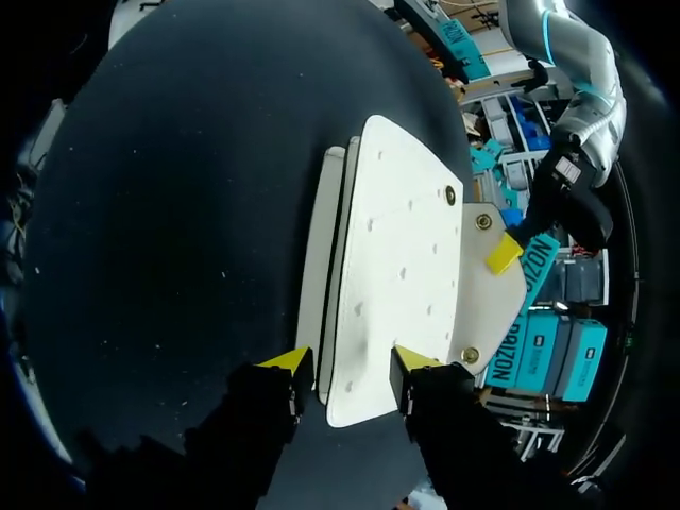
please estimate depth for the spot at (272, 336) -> Roughly 14.1 cm.
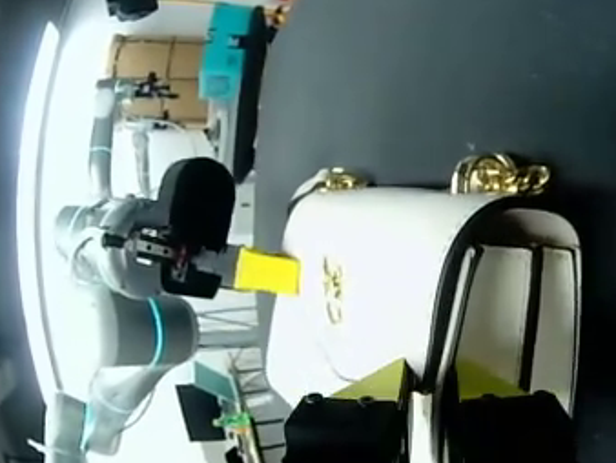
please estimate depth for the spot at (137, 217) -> Roughly 33.4 cm.
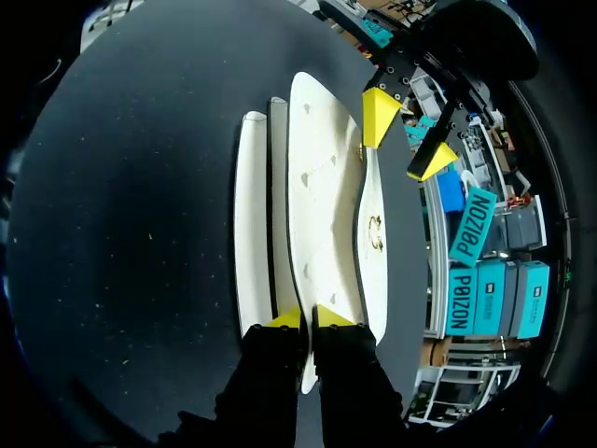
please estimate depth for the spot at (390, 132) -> Roughly 38.9 cm.
